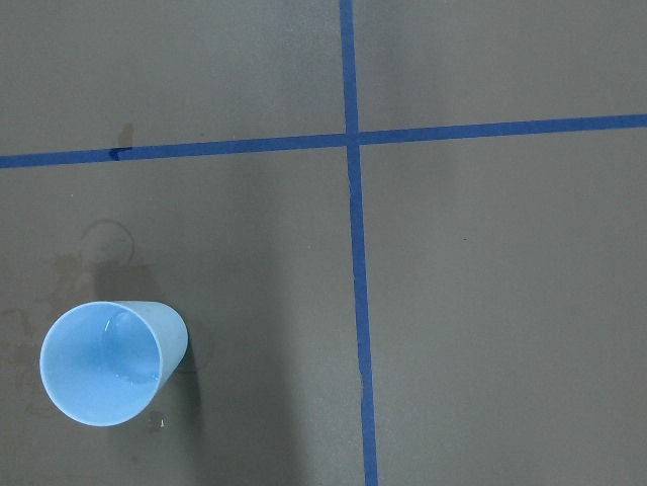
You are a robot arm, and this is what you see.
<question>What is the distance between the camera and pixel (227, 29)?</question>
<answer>36.7 centimetres.</answer>
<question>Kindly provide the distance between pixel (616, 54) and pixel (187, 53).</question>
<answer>33.4 centimetres.</answer>
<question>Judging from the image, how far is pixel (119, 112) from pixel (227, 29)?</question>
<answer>10.8 centimetres.</answer>
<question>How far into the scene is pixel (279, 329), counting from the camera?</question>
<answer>36.6 centimetres.</answer>
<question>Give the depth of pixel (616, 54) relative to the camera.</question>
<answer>35.9 centimetres.</answer>
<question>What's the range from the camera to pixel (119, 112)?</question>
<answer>36.9 centimetres.</answer>
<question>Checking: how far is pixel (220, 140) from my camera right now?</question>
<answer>36.7 centimetres.</answer>
